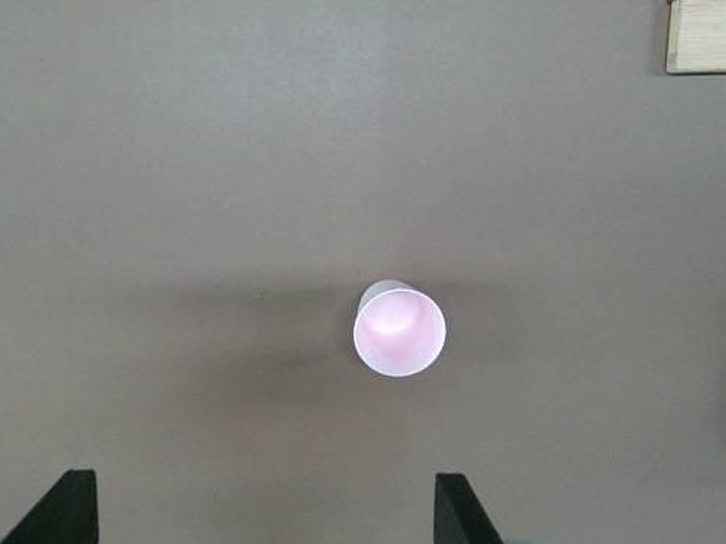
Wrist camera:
What is the separation between the fingertips and the pink cup in inches? Answer: The gap is 15.7 inches.
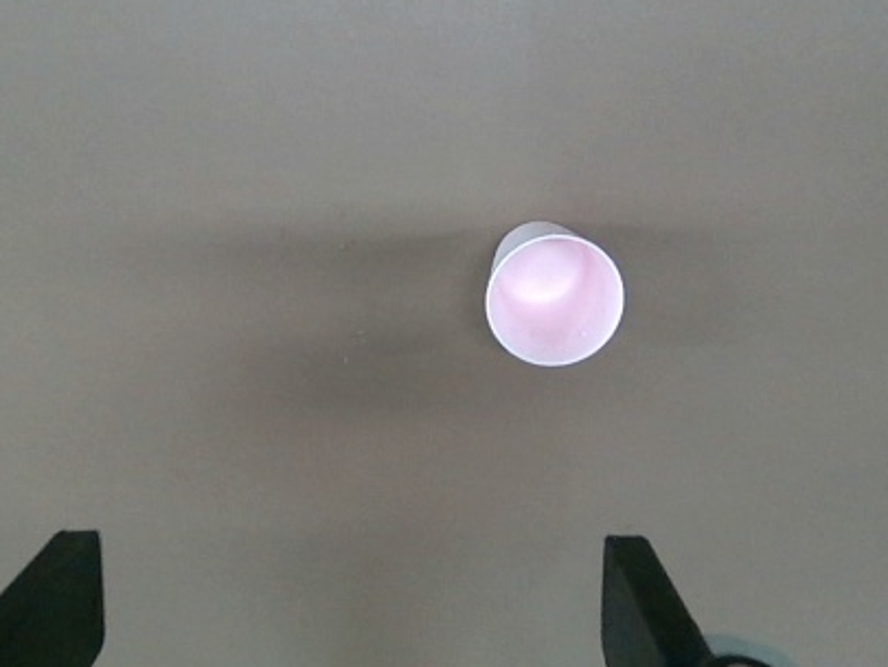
What is the separation between the fingertips and the pink cup in inches? Answer: The gap is 15.5 inches.
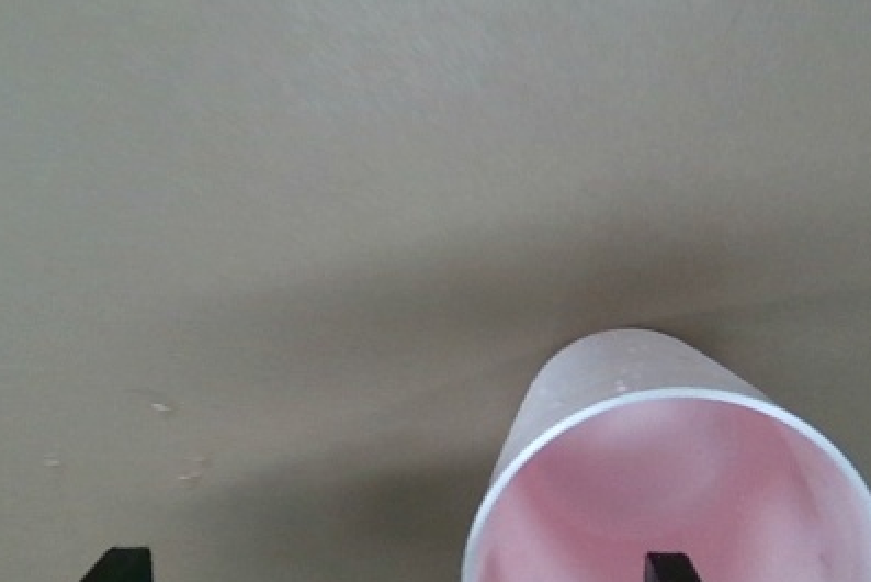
What is the separation between the fingertips and the pink cup in inches? Answer: The gap is 3.7 inches.
